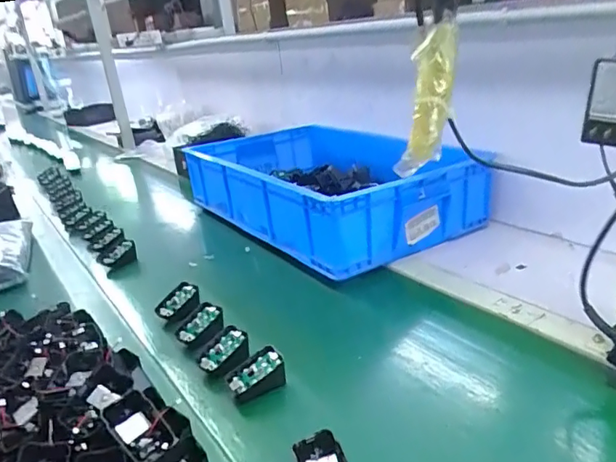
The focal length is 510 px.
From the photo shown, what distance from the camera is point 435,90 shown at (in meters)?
0.227

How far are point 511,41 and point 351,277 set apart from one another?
0.503 meters

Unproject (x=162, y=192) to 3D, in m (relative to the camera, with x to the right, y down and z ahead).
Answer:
(-0.421, -0.112, 1.492)

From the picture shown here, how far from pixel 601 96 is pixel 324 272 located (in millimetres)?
477

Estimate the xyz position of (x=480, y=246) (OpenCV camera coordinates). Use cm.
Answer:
(32.1, 2.9, 94.2)

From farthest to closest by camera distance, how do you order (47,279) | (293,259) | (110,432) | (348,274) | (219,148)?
(219,148)
(47,279)
(293,259)
(348,274)
(110,432)

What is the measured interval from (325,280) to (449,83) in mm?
660

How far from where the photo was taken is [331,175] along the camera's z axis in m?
1.213

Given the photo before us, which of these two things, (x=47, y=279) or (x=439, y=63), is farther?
(x=47, y=279)

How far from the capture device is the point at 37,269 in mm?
1123

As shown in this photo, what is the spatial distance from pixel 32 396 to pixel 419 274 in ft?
1.845

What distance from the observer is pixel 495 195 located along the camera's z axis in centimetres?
99.8

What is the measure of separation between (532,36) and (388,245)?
1.512 feet

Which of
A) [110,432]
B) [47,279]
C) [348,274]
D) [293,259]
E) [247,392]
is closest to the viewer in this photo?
[110,432]

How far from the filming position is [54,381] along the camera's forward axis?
55.0cm

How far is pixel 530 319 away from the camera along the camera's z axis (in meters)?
0.684

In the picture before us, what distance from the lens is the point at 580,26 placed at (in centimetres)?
94.5

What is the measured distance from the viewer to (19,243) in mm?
1096

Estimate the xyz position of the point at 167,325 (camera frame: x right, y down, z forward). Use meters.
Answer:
(-0.217, 0.147, 0.795)

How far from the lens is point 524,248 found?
0.896 metres

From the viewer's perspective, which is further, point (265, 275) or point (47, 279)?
point (47, 279)

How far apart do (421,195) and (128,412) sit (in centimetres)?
57.5
